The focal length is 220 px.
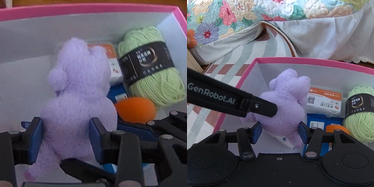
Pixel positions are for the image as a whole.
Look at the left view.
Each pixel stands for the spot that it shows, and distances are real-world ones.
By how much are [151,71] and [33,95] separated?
0.504ft

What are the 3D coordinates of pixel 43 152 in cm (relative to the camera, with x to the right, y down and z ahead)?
(-3.3, 4.1, 14.6)

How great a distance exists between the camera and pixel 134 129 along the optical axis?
0.630 ft

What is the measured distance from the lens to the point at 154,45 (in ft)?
0.939

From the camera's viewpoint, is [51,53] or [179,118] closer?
[179,118]

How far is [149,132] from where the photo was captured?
0.184 m

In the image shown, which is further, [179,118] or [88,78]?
[179,118]

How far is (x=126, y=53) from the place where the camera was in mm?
298

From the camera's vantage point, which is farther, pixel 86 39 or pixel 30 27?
pixel 86 39

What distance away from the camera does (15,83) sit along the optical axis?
0.254 m

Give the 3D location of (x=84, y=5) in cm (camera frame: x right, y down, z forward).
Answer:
(-0.7, -8.7, 20.3)

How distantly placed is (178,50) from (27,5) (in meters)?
0.239

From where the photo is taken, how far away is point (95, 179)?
146 mm

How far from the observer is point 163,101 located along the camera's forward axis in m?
0.280

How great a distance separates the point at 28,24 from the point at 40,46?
5.9cm

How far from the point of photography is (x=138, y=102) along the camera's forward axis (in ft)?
0.886

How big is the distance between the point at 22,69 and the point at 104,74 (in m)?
0.132
